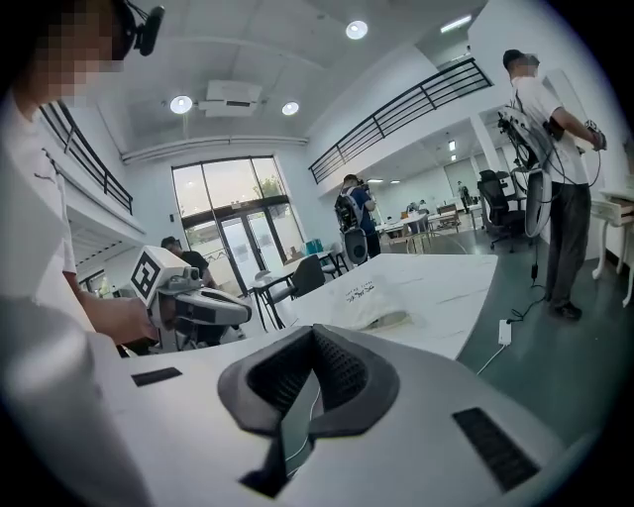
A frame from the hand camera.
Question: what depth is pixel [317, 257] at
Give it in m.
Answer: Estimated at 1.82 meters.

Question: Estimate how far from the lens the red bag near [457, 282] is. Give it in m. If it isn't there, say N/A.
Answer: N/A

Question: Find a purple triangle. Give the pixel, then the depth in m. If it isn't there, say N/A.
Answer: N/A

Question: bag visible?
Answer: yes

